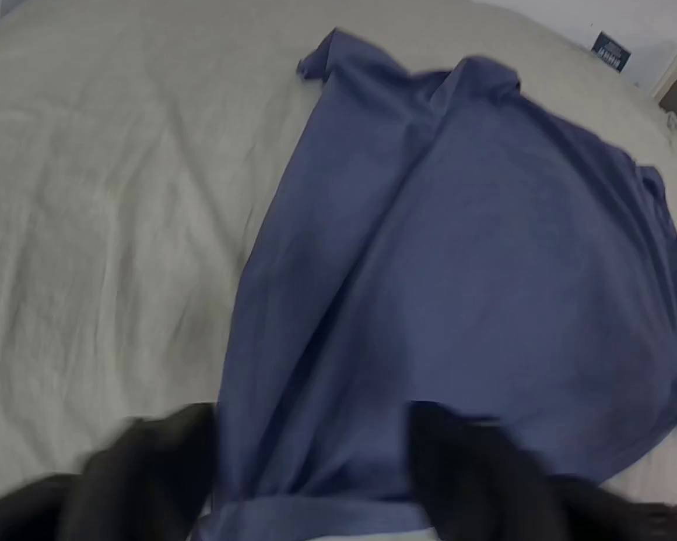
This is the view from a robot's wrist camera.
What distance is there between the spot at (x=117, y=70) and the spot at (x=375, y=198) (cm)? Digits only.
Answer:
30.2
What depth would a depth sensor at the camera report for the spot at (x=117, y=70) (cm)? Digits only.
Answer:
25.2
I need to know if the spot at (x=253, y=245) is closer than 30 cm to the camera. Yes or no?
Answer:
Yes.
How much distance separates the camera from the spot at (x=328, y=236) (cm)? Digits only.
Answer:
20.3
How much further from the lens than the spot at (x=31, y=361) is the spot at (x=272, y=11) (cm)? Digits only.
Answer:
22.3
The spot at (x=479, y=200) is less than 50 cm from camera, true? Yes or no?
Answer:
Yes.
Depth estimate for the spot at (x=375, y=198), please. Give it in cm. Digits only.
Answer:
22.2
